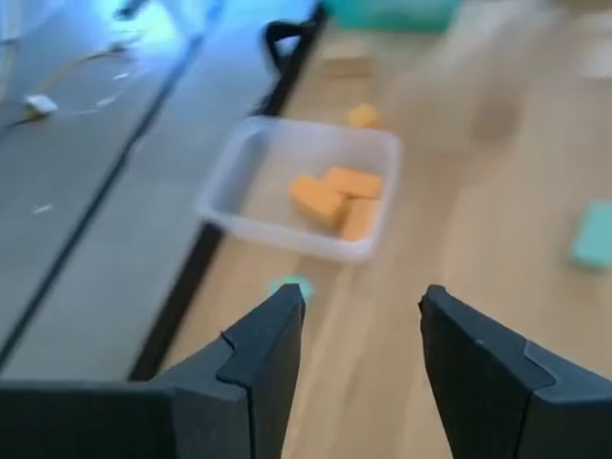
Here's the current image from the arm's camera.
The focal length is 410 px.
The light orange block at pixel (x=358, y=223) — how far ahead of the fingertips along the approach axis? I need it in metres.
around 0.310 metres

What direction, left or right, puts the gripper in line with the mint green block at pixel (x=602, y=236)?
right

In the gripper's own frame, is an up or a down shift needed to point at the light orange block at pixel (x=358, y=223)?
down

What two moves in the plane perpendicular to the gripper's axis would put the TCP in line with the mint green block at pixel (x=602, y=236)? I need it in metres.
right by 0.237 metres and down by 0.071 metres

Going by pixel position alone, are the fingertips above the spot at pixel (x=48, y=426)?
yes

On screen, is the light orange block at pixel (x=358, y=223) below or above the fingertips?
above

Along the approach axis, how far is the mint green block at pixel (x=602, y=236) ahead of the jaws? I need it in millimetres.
around 246 millimetres

